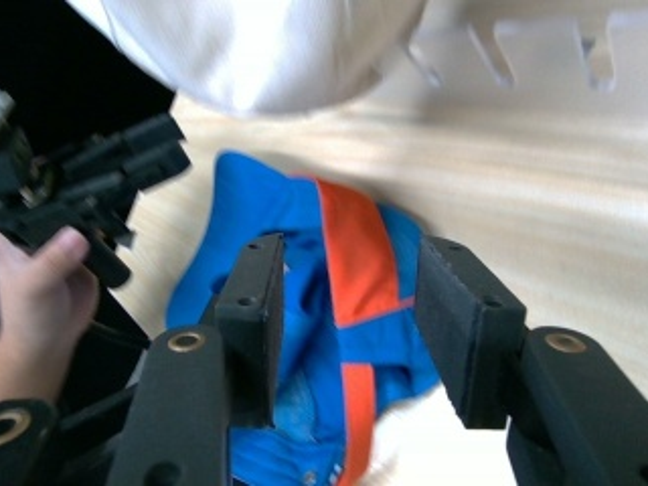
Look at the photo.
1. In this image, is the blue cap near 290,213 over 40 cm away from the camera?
No
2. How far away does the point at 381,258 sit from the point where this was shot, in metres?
Maybe 0.226 m.
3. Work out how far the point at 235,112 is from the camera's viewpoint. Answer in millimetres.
149 mm, roughly.
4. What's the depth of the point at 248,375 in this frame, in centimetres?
I'd estimate 7.5 cm.
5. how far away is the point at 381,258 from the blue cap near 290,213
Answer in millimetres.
69 mm
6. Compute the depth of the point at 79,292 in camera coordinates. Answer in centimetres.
Roughly 34.3 cm.
